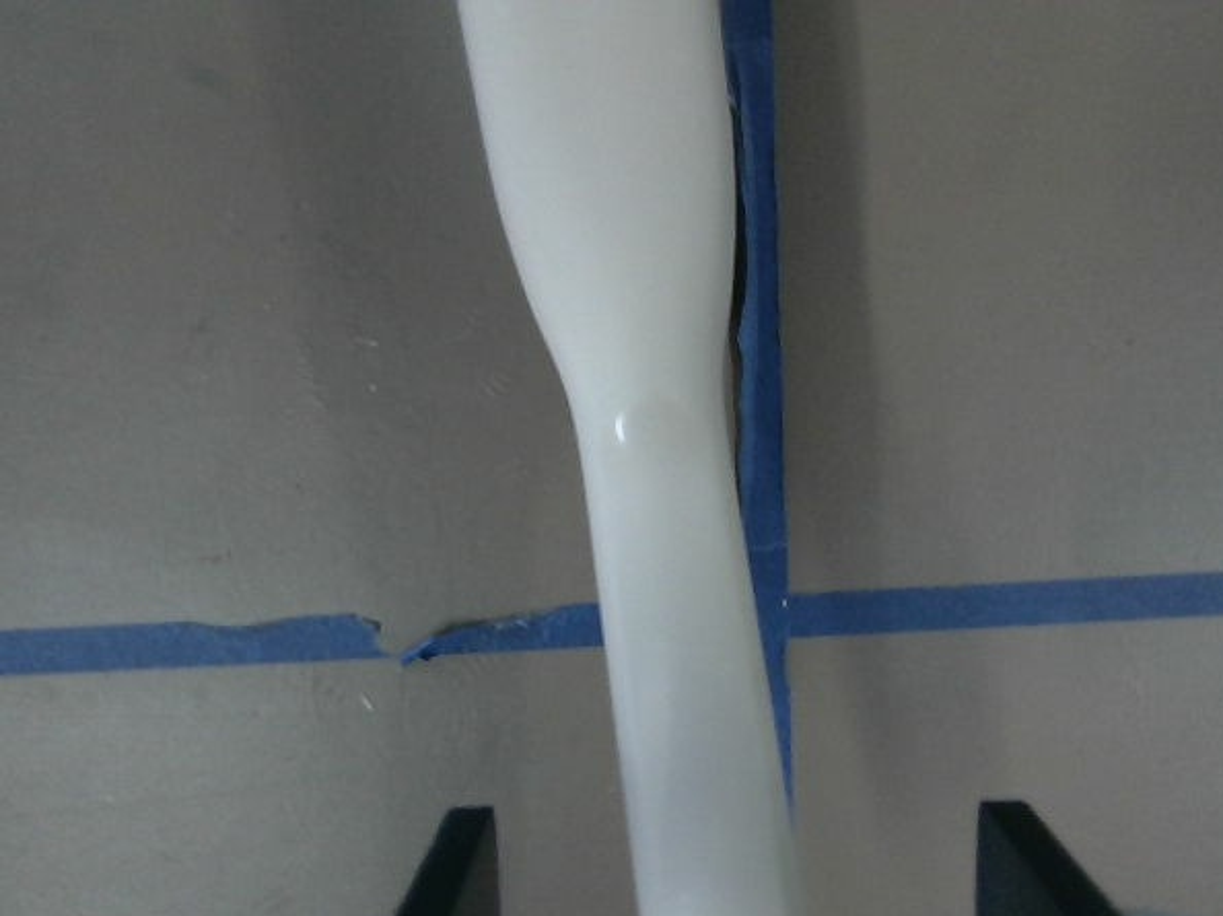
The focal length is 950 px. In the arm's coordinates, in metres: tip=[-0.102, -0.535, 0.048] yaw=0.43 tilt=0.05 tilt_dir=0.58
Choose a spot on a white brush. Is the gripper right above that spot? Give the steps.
White brush: pixel (602, 93)
Going straight down, the gripper lands at: (735, 845)
Offset right in the image ≈ -0.019 m
Offset up in the image ≈ 0.120 m
Image right, in the arm's axes = (cos(yaw), sin(yaw)) = (cos(0.43), sin(0.43)) = (0.909, 0.417)
Image up, in the arm's axes = (-sin(yaw), cos(yaw)) = (-0.417, 0.909)
Move = offset right * image right + offset up * image up = -0.019 * (0.909, 0.417) + 0.120 * (-0.417, 0.909) = (-0.067, 0.101) m
New position = tip + move = (-0.102, -0.535) + (-0.067, 0.101) = (-0.169, -0.434) m
Distance to move = sqrt((-0.067)^2 + 0.101^2) = 0.121 m
Lined up (within 0.02 m)? 0.121 >= 0.02, so no
